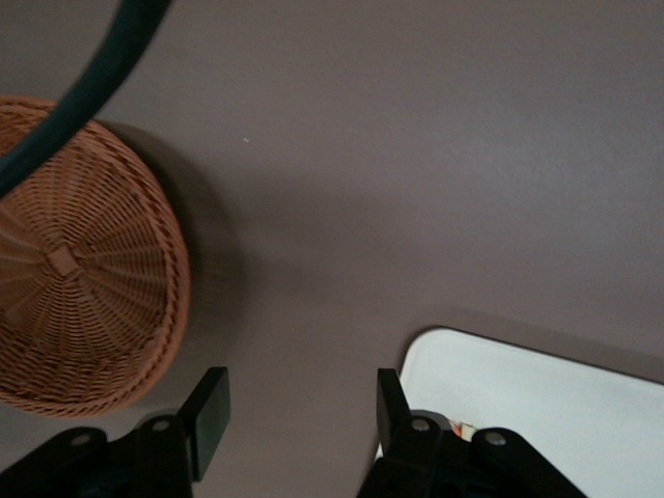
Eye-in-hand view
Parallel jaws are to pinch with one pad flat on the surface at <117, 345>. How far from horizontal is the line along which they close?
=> 82°
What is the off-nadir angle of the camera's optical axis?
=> 14°
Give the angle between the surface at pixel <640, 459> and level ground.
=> 0°
